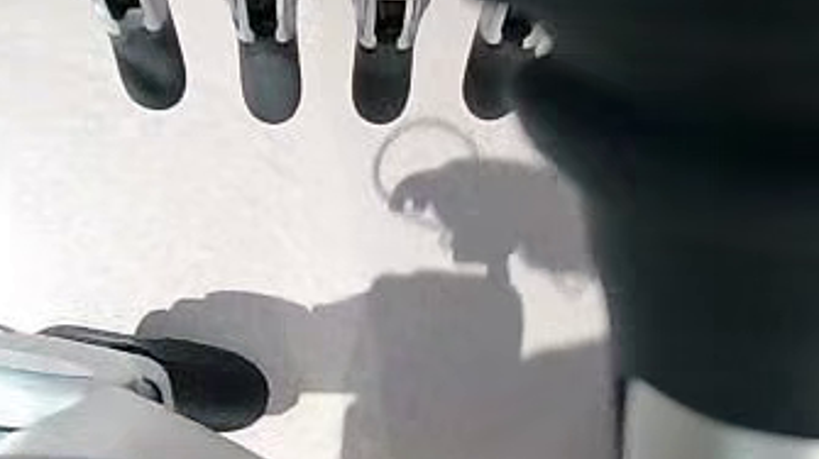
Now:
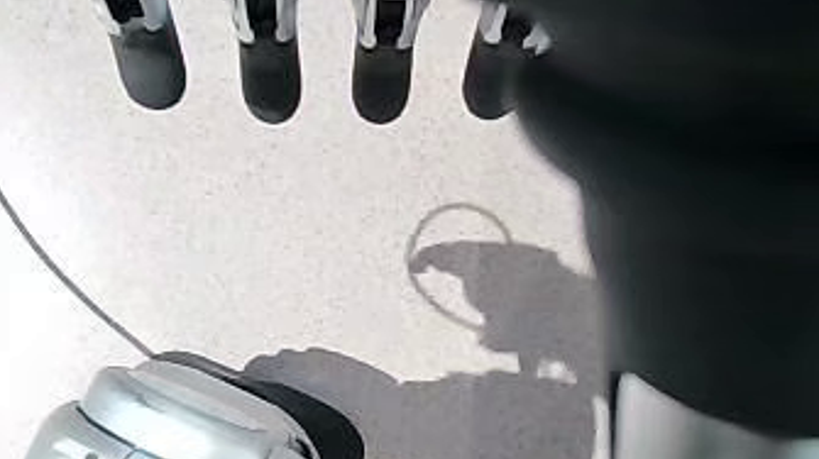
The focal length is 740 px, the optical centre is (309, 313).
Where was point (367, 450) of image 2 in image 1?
[273, 394]
